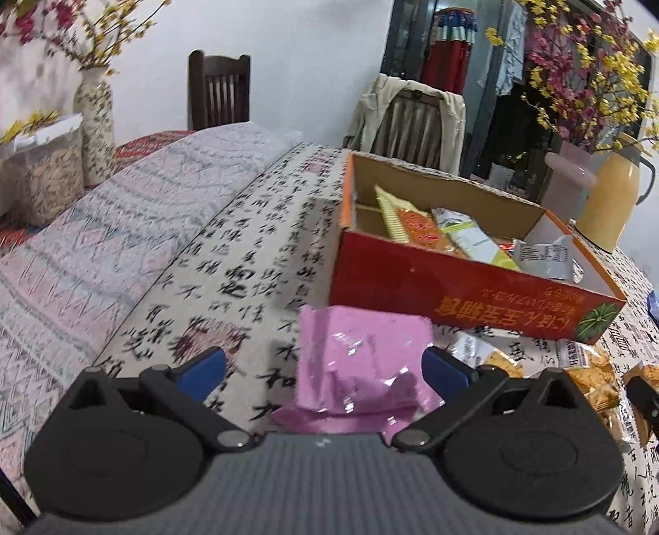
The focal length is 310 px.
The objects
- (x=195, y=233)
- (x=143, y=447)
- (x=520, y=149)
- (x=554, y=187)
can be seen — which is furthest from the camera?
(x=520, y=149)

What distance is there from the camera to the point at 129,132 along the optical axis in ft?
1.815

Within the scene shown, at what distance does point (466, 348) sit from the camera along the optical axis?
8.13 inches

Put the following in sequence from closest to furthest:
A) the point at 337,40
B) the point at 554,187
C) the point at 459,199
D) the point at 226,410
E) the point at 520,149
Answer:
the point at 226,410
the point at 459,199
the point at 554,187
the point at 337,40
the point at 520,149

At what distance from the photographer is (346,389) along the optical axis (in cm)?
14.7

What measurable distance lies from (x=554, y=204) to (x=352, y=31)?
1.617 m

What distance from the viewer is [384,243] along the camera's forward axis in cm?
20.5

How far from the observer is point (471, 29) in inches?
40.09

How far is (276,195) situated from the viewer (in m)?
0.407

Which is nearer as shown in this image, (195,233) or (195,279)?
(195,279)

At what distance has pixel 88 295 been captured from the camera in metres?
0.199

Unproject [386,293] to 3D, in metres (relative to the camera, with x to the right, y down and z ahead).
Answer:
(0.046, 0.015, 0.232)

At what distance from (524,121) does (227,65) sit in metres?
3.165

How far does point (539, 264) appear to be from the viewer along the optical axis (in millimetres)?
268

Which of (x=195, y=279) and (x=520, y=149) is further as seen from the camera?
(x=520, y=149)

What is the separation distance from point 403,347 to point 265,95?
1.544m

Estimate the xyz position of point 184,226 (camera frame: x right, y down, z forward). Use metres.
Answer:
(-0.139, -0.046, 0.278)

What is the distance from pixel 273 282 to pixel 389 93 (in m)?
1.298

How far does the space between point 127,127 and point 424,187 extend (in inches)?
25.38

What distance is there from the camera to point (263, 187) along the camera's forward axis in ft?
1.404

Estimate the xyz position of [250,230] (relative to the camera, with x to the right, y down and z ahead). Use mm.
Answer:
(-81, -47, 325)

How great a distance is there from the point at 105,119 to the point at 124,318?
1.161 feet

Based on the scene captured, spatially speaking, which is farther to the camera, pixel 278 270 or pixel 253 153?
pixel 253 153
